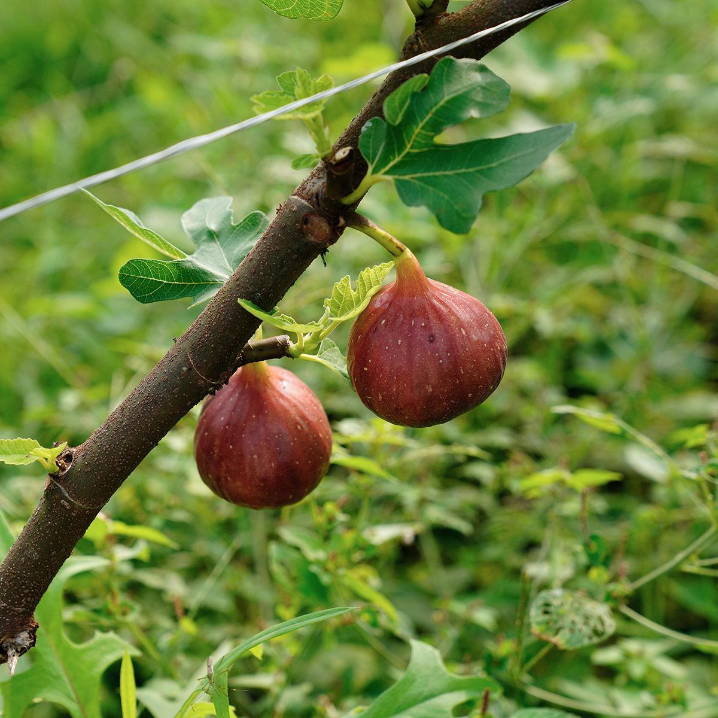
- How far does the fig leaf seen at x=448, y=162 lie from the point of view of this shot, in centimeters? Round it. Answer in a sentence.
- The depth of the fig leaf seen at x=448, y=162 is 32 centimeters.
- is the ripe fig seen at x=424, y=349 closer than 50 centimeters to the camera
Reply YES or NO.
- YES
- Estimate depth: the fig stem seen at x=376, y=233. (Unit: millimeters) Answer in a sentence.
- From the lens, the fig stem seen at x=376, y=233 is about 348 millimeters away.
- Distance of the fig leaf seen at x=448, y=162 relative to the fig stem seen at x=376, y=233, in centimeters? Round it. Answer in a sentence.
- The estimated distance from the fig leaf seen at x=448, y=162 to the fig stem seen at x=376, y=233 is 4 centimeters.
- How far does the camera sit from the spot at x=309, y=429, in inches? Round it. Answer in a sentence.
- The spot at x=309, y=429 is at a depth of 16 inches.
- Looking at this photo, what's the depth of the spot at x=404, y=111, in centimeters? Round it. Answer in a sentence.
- The spot at x=404, y=111 appears at a camera distance of 32 centimeters.
